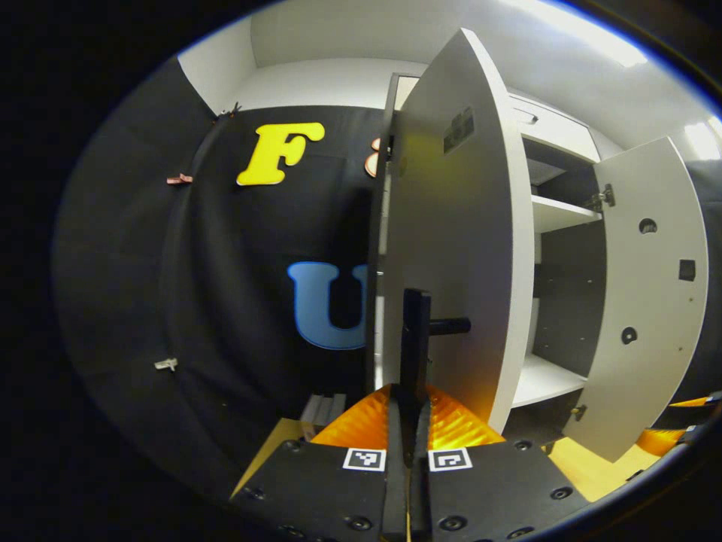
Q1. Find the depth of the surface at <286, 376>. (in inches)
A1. About 27.6 inches.

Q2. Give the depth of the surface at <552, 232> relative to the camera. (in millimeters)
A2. 544 millimeters.

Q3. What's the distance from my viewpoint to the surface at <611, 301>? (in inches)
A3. It's roughly 11.8 inches from the lens.

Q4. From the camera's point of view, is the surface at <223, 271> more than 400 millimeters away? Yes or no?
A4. Yes

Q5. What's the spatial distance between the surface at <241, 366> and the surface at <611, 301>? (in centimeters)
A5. 105.9 centimeters

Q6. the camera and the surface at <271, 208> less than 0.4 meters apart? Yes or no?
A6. No

